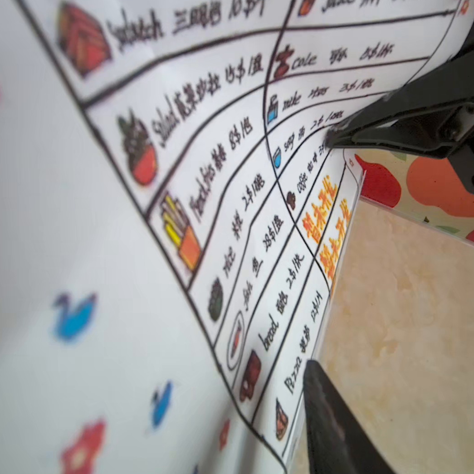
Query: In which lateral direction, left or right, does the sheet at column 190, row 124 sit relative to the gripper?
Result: Left
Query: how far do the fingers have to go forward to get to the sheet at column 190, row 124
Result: 0.014 metres
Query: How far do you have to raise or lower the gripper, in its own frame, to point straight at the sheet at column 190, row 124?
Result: 0.070 metres up
